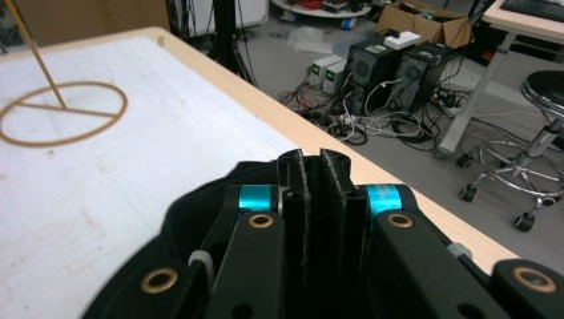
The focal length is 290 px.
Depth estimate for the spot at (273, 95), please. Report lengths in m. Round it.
1.76 m
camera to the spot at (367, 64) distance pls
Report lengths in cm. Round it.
143 cm
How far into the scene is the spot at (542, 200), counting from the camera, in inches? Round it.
45 in
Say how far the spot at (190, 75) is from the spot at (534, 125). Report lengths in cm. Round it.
203 cm
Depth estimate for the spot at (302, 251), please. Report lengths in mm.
83 mm
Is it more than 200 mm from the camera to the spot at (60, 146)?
yes
